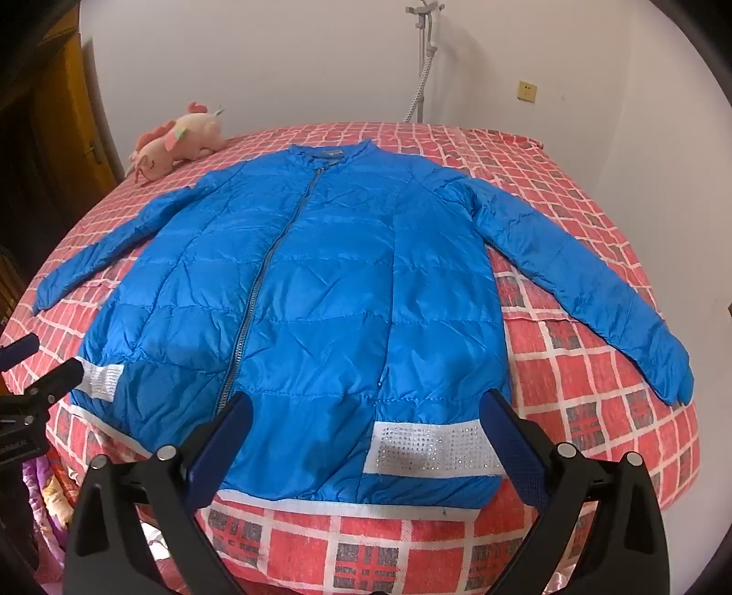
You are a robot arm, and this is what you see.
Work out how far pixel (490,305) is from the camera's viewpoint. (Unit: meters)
0.233 meters
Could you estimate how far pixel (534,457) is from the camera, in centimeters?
6.3 centimeters
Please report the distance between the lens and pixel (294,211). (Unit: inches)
13.9 inches
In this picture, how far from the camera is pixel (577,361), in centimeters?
21.8 centimeters
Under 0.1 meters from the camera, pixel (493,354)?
no
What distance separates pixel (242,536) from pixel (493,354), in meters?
0.231 meters
